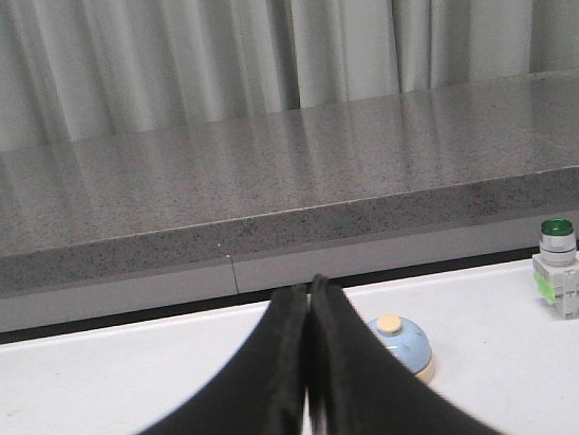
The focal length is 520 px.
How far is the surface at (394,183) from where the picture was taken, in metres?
0.543
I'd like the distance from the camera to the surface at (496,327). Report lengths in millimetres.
446
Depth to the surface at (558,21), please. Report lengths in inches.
44.6
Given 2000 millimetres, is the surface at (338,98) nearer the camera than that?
Yes
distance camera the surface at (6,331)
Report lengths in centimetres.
55.5
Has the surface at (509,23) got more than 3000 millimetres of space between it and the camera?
No
